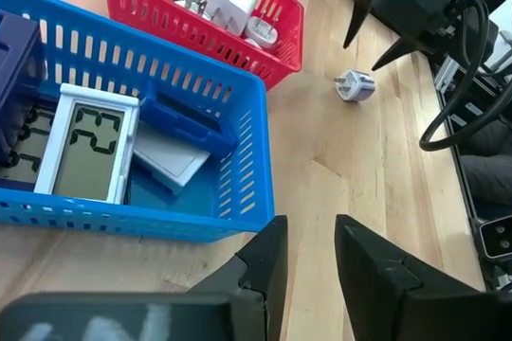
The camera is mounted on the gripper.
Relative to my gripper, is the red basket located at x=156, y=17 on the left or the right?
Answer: left
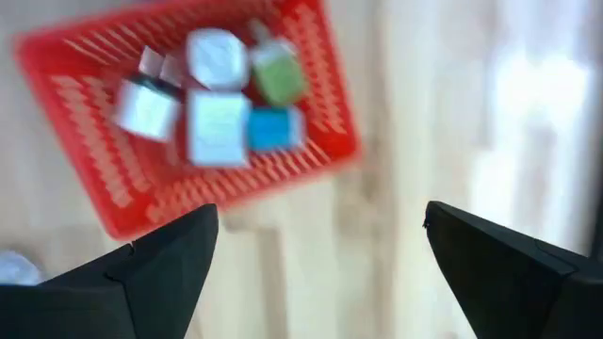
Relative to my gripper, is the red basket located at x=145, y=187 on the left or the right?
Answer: left
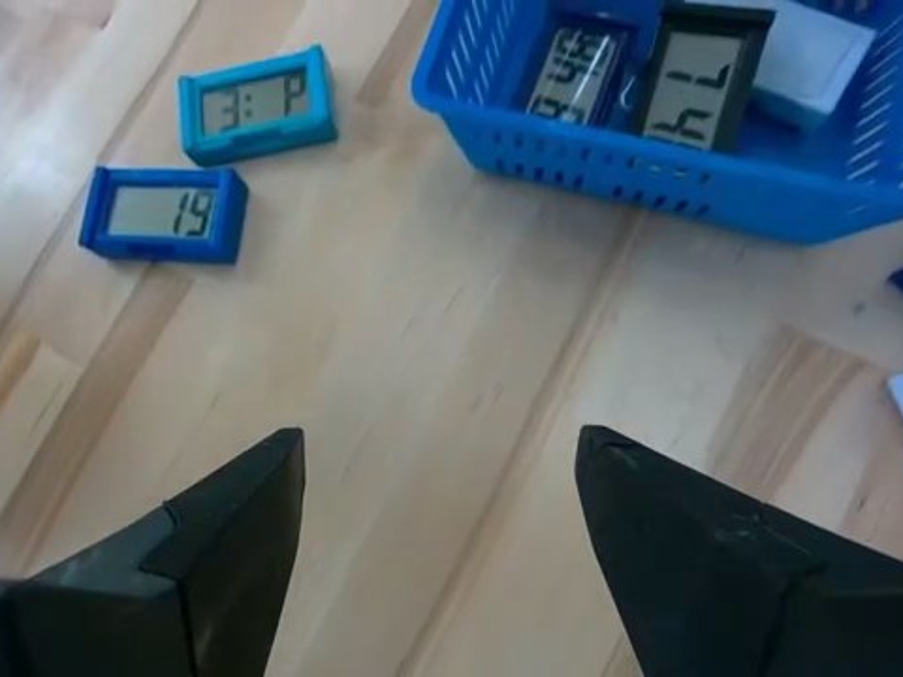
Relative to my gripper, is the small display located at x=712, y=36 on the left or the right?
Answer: right
